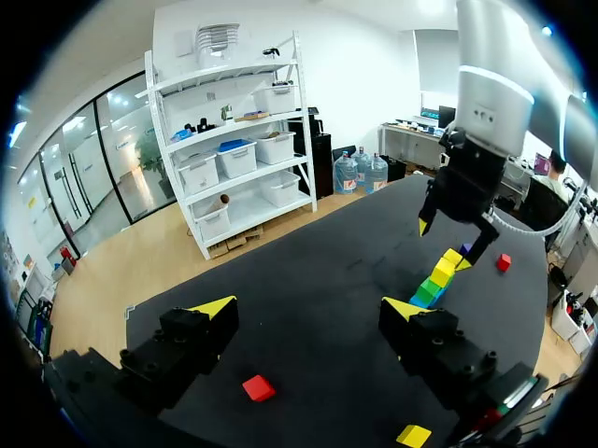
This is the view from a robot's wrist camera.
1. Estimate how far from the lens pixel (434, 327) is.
6.0 cm
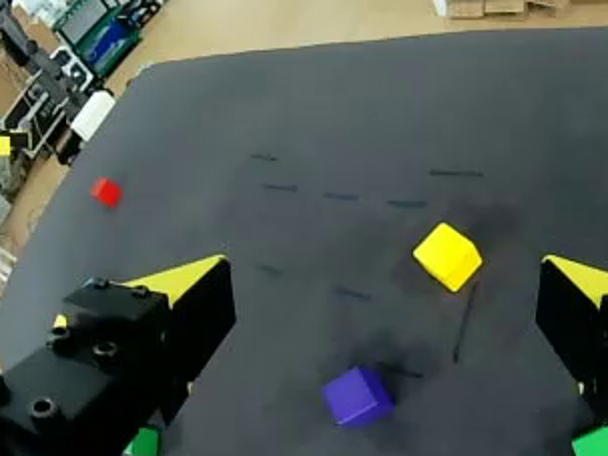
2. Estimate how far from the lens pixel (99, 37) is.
364.6 cm
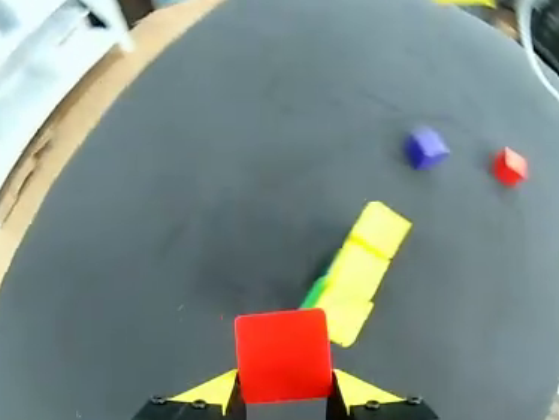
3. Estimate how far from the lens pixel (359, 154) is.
32.6 cm
